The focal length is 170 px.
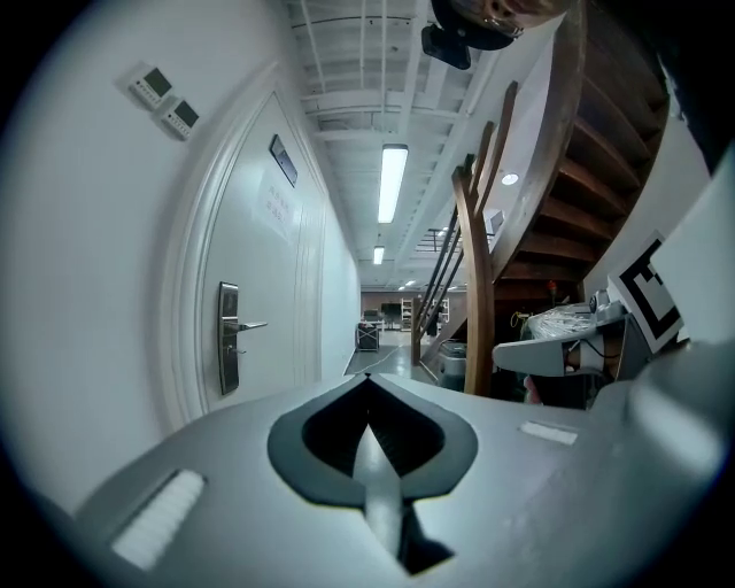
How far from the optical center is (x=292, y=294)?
867mm

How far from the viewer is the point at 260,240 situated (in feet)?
1.901

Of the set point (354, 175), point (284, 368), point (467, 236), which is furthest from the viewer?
point (354, 175)

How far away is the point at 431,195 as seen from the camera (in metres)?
1.734

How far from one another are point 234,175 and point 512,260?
57.09 inches

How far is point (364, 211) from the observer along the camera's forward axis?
2398 millimetres

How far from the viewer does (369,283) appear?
4338 mm

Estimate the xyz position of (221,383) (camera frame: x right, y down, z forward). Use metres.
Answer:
(-0.416, 0.262, 0.369)

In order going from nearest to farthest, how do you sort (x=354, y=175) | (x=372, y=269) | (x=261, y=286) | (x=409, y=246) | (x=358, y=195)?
(x=261, y=286) → (x=354, y=175) → (x=358, y=195) → (x=409, y=246) → (x=372, y=269)

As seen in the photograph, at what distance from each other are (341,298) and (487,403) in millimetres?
2223

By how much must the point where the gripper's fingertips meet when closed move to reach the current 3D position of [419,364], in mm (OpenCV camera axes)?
(912, 1277, 2802)

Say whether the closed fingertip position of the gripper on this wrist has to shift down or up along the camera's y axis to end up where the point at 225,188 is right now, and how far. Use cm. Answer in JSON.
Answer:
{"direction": "up", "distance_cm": 34.6}

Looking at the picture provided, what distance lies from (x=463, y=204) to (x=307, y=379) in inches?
67.44

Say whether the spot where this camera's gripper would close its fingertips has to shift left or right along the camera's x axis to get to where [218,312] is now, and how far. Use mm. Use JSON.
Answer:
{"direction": "left", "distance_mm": 421}

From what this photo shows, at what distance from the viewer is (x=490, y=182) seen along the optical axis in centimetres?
92.7

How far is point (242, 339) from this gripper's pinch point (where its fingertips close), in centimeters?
57.4

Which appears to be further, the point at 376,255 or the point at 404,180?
the point at 376,255

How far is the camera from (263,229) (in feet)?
1.942

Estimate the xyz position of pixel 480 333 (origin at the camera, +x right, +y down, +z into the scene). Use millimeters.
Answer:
(772, 297, 1059)

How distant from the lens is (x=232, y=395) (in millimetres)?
403

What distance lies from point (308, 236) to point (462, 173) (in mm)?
1353

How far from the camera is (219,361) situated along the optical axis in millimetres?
378

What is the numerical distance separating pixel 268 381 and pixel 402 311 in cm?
384.5

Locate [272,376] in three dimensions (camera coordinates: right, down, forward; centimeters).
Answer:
(-40.8, 36.6, 64.4)

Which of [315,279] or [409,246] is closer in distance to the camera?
[315,279]

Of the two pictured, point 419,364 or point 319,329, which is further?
point 419,364

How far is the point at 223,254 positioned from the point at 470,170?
1724 millimetres
